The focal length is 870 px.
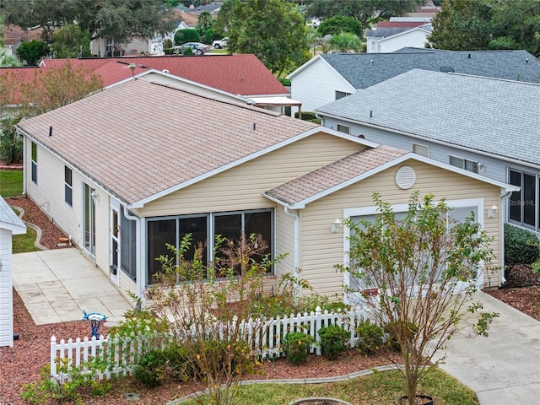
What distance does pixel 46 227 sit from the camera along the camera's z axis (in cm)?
2650

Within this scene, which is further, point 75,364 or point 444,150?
point 444,150

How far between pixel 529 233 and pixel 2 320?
1276 cm

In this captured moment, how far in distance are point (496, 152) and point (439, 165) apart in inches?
210

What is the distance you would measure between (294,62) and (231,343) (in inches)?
2146

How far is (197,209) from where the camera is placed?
18.8 meters

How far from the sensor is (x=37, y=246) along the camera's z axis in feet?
79.3

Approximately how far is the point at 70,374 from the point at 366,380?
4856mm

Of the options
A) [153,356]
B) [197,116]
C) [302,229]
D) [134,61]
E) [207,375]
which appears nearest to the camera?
[207,375]

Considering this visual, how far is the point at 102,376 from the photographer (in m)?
14.3

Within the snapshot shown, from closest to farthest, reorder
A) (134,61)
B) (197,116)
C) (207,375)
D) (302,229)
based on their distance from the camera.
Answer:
(207,375) → (302,229) → (197,116) → (134,61)

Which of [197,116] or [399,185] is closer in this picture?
[399,185]

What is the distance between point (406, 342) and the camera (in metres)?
13.3

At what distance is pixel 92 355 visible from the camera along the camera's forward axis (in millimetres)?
14289

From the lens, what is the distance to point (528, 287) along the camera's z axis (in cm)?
2019

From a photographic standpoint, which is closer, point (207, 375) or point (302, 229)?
point (207, 375)

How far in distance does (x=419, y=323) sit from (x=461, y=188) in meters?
7.13

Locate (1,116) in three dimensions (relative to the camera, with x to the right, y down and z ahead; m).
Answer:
(-10.77, -3.47, 35.03)

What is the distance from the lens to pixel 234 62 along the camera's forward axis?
5053 cm

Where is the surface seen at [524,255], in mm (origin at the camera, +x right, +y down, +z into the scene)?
(6021, 1248, 20688)

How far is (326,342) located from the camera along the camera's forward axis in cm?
1550

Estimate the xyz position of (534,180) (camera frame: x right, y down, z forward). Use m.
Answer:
(6.88, -0.56, 22.72)

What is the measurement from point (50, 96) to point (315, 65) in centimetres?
1944
